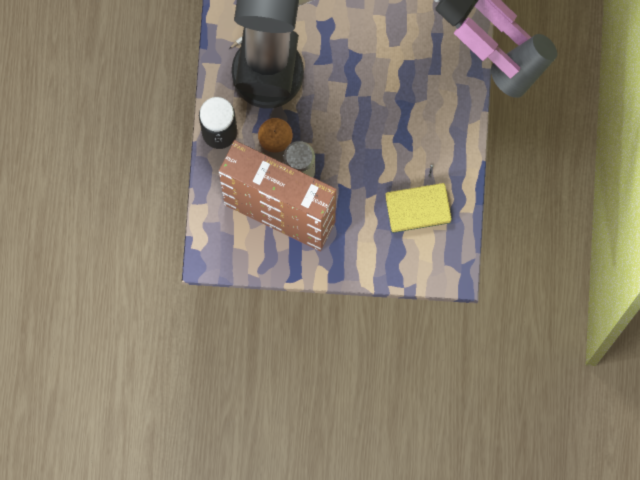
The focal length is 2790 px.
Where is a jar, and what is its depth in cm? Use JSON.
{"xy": [218, 123], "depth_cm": 472.6}
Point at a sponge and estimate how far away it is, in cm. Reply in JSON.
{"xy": [418, 207], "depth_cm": 483.0}
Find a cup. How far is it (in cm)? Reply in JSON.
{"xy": [529, 64], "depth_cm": 451.3}
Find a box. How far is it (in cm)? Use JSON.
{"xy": [278, 195], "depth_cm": 454.9}
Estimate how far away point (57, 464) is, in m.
5.439
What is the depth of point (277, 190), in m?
4.550
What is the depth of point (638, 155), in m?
4.721
